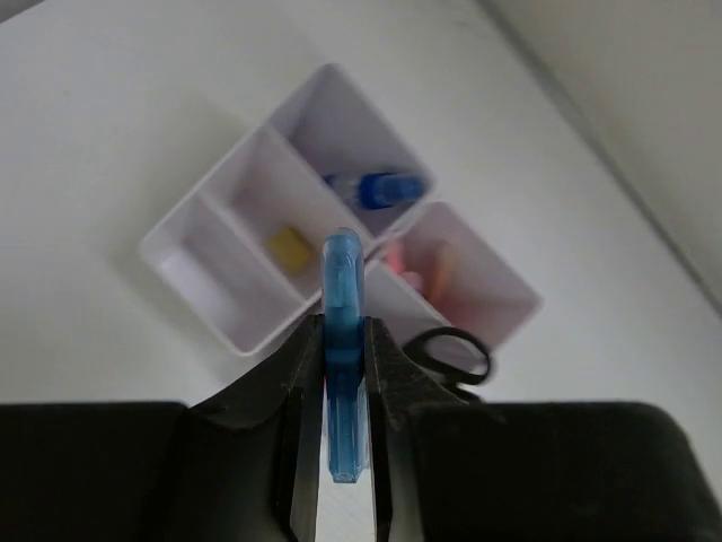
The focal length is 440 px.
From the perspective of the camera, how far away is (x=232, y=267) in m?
0.33

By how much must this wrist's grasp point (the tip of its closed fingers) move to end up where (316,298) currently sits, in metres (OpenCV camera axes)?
(-0.023, -0.003, 0.117)

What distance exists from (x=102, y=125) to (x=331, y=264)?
0.28 meters

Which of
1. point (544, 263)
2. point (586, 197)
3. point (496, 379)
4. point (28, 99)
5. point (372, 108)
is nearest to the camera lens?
point (372, 108)

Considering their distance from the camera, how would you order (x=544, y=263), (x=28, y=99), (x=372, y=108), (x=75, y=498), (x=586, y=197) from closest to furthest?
1. (x=75, y=498)
2. (x=372, y=108)
3. (x=28, y=99)
4. (x=544, y=263)
5. (x=586, y=197)

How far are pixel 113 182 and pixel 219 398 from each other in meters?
0.30

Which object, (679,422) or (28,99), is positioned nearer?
(28,99)

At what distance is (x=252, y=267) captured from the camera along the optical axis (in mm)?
293

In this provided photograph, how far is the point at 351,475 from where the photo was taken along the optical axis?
13.9 centimetres

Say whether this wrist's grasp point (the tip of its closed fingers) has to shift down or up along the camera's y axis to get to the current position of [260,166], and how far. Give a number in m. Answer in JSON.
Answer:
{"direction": "up", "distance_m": 0.090}

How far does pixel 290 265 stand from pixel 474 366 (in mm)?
159

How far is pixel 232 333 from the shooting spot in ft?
1.08

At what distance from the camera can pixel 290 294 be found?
0.873ft

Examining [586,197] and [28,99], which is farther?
[586,197]

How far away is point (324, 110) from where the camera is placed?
272 mm

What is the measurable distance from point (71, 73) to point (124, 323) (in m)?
0.19

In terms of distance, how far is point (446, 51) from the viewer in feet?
1.42

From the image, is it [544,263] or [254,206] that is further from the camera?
[544,263]

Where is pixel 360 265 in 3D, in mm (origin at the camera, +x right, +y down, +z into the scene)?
(-1, -4, 150)

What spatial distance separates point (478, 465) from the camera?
1.23 inches

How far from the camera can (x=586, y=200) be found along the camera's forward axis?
1.526 feet

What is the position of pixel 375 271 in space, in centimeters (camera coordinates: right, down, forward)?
(0.7, -0.3, 26.5)

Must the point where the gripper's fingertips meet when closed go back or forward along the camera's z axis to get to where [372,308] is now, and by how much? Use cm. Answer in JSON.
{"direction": "forward", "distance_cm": 15.9}

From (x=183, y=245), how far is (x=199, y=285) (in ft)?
0.10

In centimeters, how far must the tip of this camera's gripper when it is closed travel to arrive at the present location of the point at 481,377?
13.1

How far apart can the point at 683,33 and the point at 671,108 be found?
6.9cm

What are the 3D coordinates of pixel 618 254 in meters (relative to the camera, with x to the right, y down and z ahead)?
(0.273, -0.024, 0.470)
